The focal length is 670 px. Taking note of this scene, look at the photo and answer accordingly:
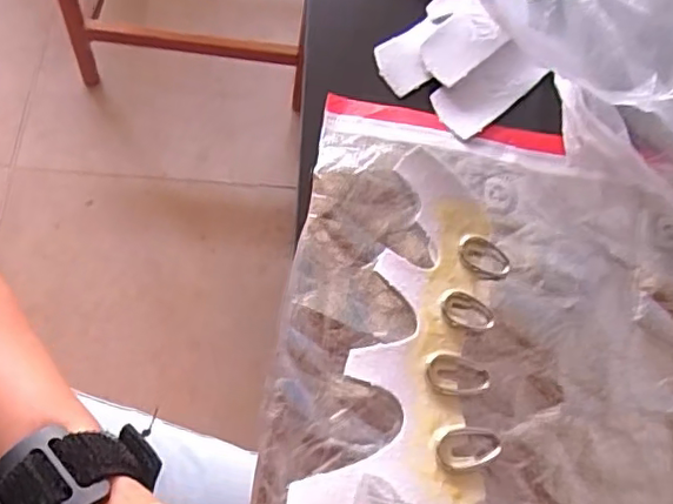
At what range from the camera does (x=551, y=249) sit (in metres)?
0.376

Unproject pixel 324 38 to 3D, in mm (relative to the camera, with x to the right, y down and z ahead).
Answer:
(-8, -133, 423)

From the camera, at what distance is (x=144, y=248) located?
112.5 centimetres

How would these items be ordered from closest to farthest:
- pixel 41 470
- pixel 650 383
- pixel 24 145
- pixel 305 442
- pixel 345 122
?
pixel 41 470 → pixel 305 442 → pixel 650 383 → pixel 345 122 → pixel 24 145

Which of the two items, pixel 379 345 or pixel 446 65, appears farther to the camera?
pixel 446 65

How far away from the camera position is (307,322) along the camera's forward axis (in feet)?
1.108

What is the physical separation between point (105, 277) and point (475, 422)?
2.806 ft

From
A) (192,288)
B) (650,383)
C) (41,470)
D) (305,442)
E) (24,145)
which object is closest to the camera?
(41,470)

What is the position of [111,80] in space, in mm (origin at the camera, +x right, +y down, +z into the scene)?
(-431, -328, 1257)

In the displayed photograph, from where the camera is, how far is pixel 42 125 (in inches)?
47.44

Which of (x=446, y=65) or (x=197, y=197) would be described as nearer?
(x=446, y=65)

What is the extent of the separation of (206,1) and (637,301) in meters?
1.241

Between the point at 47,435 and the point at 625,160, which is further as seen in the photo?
the point at 625,160

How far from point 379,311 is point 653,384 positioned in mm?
142

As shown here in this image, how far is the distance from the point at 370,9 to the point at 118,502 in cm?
34.0

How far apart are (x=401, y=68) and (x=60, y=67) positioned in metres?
1.021

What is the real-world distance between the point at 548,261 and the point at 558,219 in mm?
28

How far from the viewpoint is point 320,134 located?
0.383 metres

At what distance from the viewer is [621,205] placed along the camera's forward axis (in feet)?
1.313

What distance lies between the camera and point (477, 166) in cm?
38.9

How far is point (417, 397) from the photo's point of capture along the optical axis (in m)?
0.328

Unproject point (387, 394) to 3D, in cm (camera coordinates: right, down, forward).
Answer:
(2.4, 6.9, 32.9)

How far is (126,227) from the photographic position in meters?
1.145
